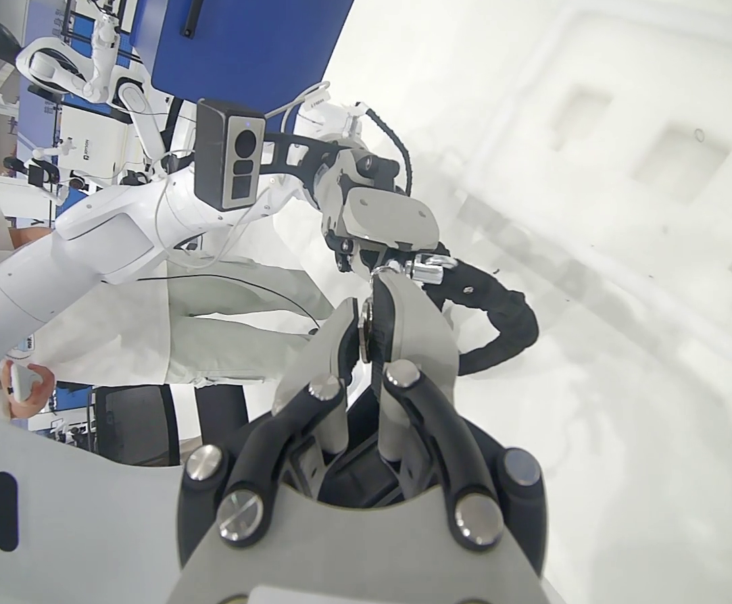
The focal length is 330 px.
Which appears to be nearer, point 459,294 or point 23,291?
point 459,294

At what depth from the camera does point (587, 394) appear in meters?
0.30

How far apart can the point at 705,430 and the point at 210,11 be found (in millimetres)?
1068

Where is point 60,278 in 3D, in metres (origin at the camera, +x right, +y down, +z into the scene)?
(-0.384, -0.029, 0.382)

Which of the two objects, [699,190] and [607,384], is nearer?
[699,190]

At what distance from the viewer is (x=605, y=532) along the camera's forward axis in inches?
11.23

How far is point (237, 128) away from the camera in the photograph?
0.669ft

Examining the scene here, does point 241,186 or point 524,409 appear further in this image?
point 524,409

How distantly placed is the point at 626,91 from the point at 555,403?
0.919 ft

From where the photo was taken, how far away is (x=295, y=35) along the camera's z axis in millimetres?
815

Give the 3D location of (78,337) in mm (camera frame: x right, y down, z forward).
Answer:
(-600, 76, 642)

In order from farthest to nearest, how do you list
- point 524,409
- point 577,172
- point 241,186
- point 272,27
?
1. point 272,27
2. point 524,409
3. point 577,172
4. point 241,186

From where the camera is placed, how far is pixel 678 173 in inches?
9.46

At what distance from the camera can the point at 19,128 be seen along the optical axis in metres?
3.88

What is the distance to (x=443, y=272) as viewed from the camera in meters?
0.22

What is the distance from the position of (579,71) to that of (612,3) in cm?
6.4

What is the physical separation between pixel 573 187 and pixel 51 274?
584mm

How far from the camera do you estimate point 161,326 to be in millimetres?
777

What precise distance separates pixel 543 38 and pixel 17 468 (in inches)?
25.42

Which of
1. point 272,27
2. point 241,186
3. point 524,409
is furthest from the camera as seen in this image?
point 272,27

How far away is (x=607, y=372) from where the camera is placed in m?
0.29

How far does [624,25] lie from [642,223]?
0.18m

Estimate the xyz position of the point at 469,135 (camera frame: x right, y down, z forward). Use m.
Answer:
(0.126, -0.196, 0.387)
